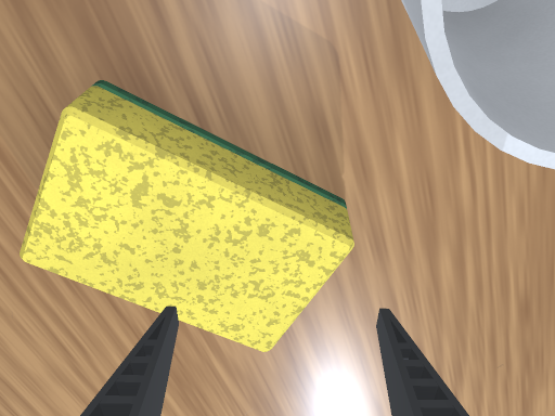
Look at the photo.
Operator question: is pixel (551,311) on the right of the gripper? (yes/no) yes
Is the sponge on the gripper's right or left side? left
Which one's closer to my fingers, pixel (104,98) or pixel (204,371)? pixel (104,98)
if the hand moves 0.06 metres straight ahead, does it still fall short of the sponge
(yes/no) no
